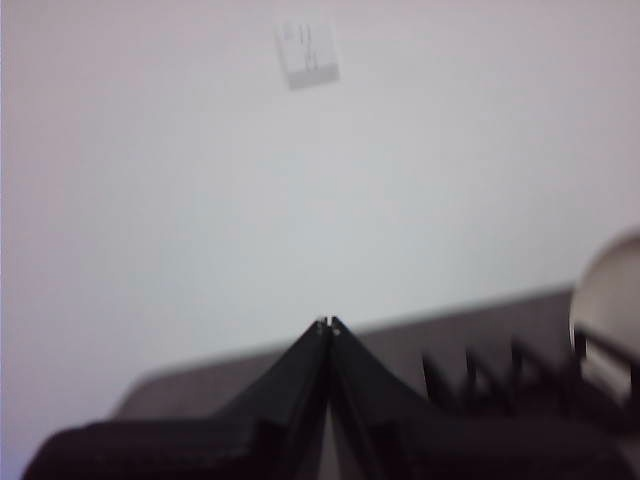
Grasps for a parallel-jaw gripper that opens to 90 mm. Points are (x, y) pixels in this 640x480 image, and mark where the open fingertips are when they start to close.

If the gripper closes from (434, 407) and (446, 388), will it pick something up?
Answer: No

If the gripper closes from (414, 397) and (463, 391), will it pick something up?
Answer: Yes

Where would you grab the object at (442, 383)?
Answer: [[421, 401], [464, 399]]

